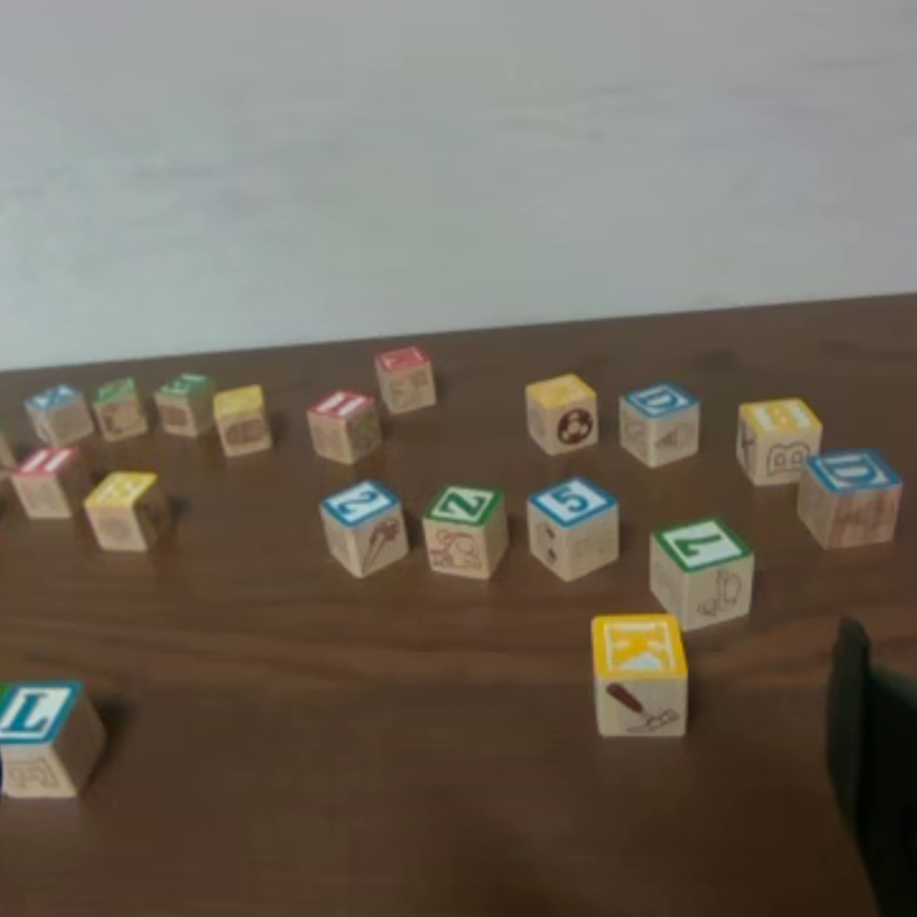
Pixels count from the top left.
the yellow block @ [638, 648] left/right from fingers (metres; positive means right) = 0.084
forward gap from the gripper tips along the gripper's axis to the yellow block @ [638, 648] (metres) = 0.163
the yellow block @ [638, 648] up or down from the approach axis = down
